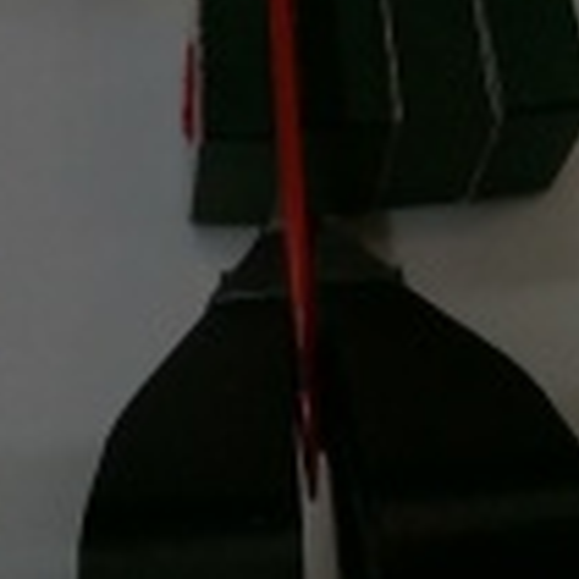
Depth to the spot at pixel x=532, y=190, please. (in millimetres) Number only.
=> 181
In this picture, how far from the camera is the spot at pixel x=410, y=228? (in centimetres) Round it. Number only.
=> 19
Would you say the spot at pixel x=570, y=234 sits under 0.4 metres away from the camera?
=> yep
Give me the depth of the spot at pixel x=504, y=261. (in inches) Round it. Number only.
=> 7
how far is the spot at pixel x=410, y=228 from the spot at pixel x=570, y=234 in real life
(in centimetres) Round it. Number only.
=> 3
